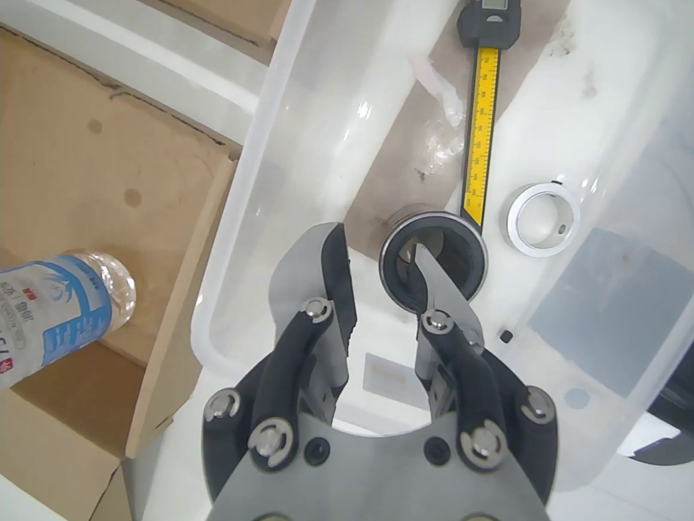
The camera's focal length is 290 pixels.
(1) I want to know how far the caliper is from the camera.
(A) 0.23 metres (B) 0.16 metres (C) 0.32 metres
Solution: B
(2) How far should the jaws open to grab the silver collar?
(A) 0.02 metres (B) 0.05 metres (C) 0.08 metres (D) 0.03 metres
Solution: B
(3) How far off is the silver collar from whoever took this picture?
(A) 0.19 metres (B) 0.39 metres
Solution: A
